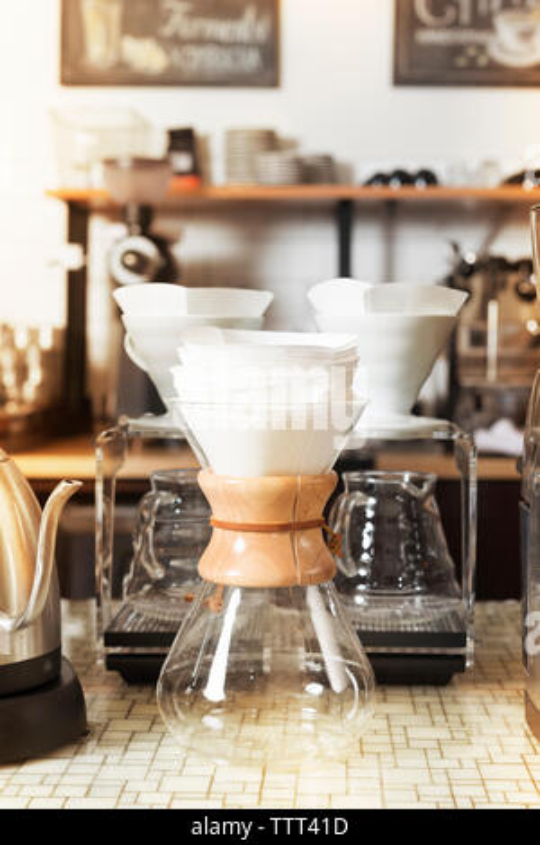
larger of pair the black base plate at (382, 667) and the glass coffee pot at (265, 595): the black base plate
foreground pick, the glass coffee pot at (265, 595) vs the black base plate at (382, 667): the glass coffee pot
direct distance the glass coffee pot at (265, 595)–the black base plate at (382, 667): 21.7 cm
